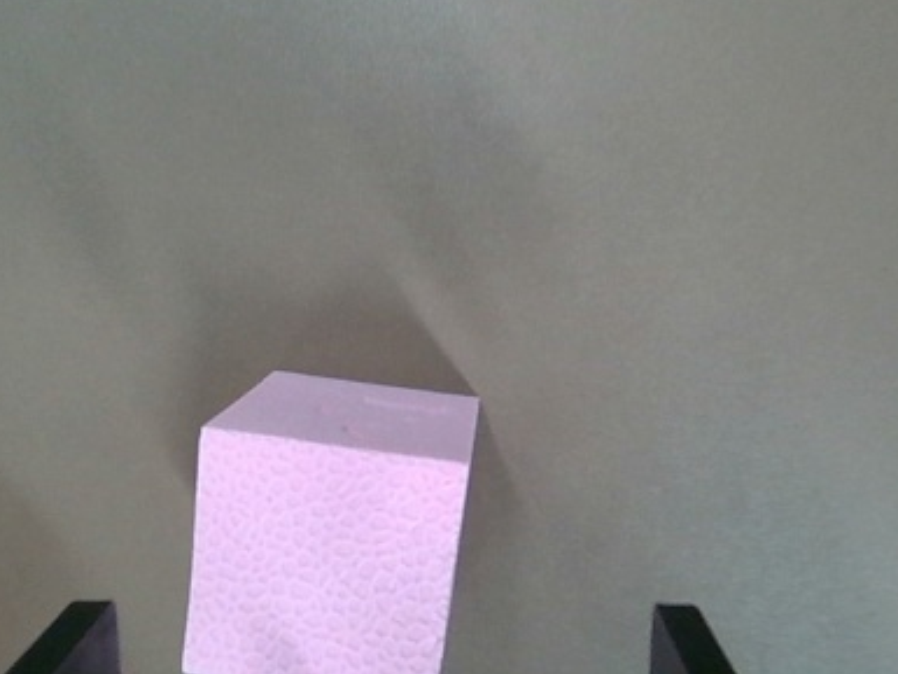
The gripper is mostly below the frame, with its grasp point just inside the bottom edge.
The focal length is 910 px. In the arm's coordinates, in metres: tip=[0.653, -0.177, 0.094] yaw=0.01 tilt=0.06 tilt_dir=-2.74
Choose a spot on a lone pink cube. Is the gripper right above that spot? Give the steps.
Lone pink cube: pixel (323, 544)
Where the gripper would land: (404, 574)
Offset right in the picture ≈ -0.018 m
Offset up in the picture ≈ 0.006 m
Picture right, in the arm's axes = (cos(yaw), sin(yaw)) = (cos(0.01), sin(0.01)) = (1.000, 0.010)
Picture up, in the arm's axes = (-sin(yaw), cos(yaw)) = (-0.010, 1.000)
Move = offset right × picture right + offset up × picture up = -0.018 × (1.000, 0.010) + 0.006 × (-0.010, 1.000) = (-0.018, 0.006) m
Target = tip + move = (0.653, -0.177) + (-0.018, 0.006) = (0.635, -0.171) m
Distance to move = √((-0.018)² + 0.006²) = 0.019 m
Lined up (within 0.02 m)? 0.019 < 0.02, so yes
